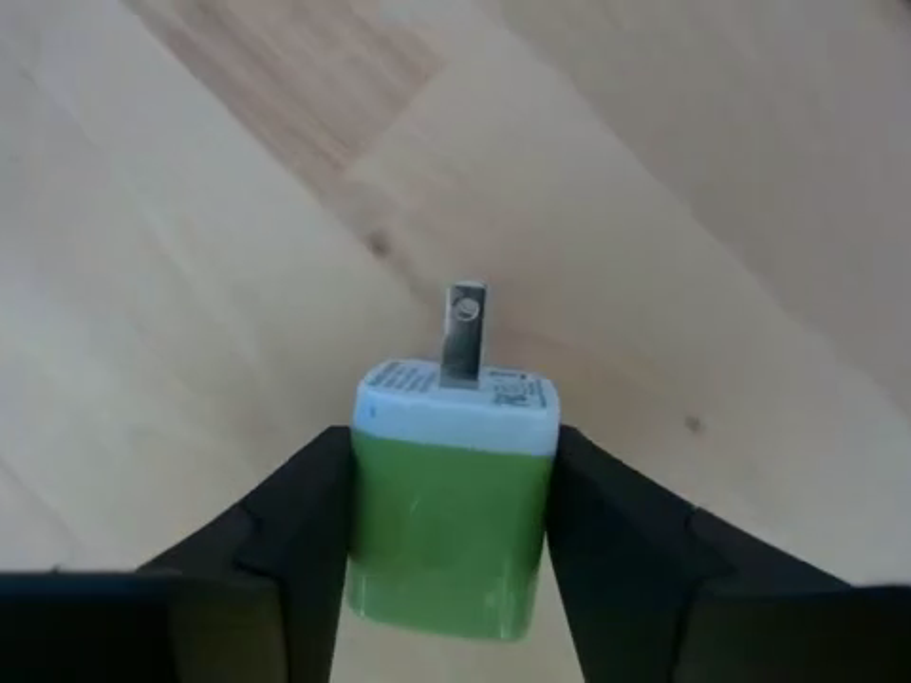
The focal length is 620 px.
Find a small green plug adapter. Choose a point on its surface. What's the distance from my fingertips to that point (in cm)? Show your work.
Where the fingertips would meet: pixel (441, 455), depth ≈ 11.0 cm
Small green plug adapter: pixel (458, 420), depth ≈ 8.9 cm
Ahead = object depth - fingertip depth = 8.9 - 11.0 = -2.1 cm
Right of the fingertips ≈ 0.1 cm
Down from the fingertips ≈ -0.9 cm
Total distance = √(ahead² + right² + down²) = √((-2.1)² + 0.1² + (-0.9)²) = 2.3 cm
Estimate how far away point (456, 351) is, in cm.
10.3
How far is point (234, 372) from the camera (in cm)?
12.9
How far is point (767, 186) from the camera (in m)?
0.109
